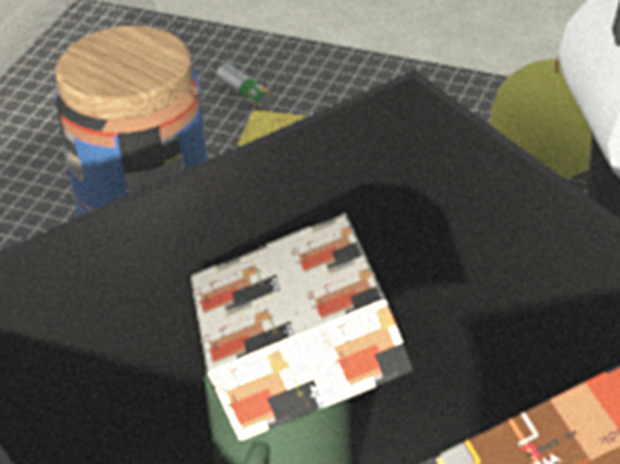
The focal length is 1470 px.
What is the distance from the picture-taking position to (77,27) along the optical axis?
114.8cm

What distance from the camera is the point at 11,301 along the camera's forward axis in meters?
0.698

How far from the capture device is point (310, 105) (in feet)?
3.456

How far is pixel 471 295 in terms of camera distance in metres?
0.818

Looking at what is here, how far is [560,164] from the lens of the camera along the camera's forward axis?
94.0cm

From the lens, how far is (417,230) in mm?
841

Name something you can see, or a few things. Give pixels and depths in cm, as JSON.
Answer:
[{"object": "battery", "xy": [245, 85], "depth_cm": 105.4}, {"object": "box", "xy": [295, 327], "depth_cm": 64.8}]

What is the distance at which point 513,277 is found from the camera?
2.532 feet
